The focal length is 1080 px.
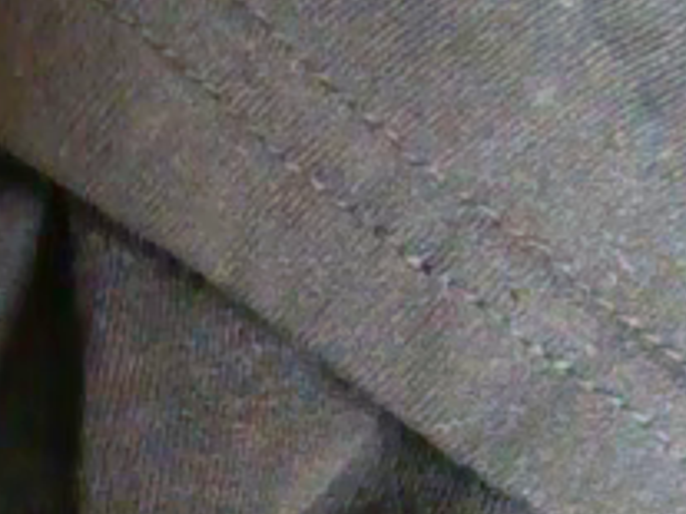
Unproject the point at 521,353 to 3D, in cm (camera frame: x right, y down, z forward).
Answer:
(1.6, 0.9, 10.6)

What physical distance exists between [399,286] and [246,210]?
1.6 cm

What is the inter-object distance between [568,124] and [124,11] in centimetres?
4.1

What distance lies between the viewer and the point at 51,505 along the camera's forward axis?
9.8cm

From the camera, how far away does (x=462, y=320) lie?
104 millimetres

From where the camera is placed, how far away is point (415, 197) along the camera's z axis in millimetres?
101

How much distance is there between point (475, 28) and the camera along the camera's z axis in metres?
0.099

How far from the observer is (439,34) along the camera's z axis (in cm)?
9.9

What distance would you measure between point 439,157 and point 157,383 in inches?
1.26

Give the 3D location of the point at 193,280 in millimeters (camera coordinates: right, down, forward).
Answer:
(-14, 2, 98)

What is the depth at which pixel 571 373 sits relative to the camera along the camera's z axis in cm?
10.8

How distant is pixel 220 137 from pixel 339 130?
0.011 metres

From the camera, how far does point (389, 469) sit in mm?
109

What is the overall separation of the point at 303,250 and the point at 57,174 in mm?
23

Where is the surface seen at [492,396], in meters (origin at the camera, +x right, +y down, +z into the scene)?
(0.013, 0.013, 0.106)

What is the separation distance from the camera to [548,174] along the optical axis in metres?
0.105

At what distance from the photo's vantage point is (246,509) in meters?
0.101
